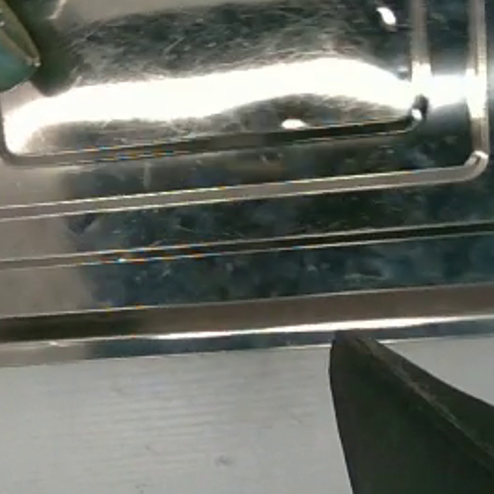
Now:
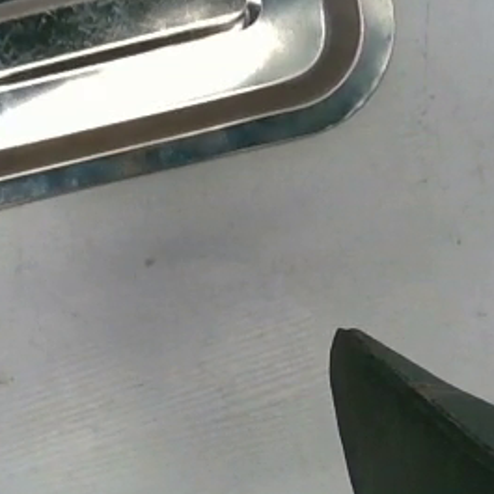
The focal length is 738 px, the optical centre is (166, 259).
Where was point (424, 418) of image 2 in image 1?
on the gripper
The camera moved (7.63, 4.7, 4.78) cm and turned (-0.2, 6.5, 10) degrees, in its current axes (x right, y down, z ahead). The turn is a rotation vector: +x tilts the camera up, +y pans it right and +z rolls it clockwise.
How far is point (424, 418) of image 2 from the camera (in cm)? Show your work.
In image 1: it moves with the camera, so can't triangulate
Depth ≈ 9.6 cm
